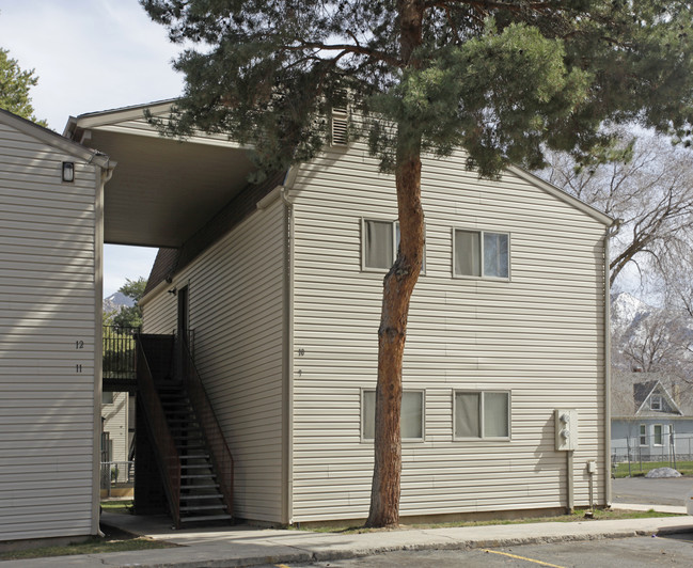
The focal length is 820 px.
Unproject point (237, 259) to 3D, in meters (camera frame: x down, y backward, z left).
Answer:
(-0.52, -17.61, 2.35)

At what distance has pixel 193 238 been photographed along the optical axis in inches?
882

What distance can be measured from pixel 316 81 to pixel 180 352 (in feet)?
31.3

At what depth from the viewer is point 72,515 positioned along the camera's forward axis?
518 inches

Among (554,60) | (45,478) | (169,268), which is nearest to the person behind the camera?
(554,60)

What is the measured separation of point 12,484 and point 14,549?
99 cm

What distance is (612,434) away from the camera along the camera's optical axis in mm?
47875

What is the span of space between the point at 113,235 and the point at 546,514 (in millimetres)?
14017

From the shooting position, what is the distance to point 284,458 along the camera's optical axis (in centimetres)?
1439

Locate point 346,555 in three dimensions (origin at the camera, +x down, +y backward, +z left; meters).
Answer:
(3.65, -10.98, 0.00)

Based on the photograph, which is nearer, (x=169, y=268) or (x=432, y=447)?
(x=432, y=447)

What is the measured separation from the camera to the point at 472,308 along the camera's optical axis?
1655 cm

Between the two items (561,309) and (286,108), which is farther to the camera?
(561,309)

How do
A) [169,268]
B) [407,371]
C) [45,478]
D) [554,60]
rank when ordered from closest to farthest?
1. [554,60]
2. [45,478]
3. [407,371]
4. [169,268]

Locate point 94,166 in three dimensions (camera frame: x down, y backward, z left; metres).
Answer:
(-2.04, -14.10, 4.35)

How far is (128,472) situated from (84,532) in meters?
19.7

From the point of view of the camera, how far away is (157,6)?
42.2 ft

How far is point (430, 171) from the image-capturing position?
16625 mm

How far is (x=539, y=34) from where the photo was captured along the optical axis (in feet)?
36.3

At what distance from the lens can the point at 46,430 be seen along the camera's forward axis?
1322 cm

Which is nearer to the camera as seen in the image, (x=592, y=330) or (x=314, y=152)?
(x=314, y=152)

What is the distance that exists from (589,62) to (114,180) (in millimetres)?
10686

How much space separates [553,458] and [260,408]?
6.12 m
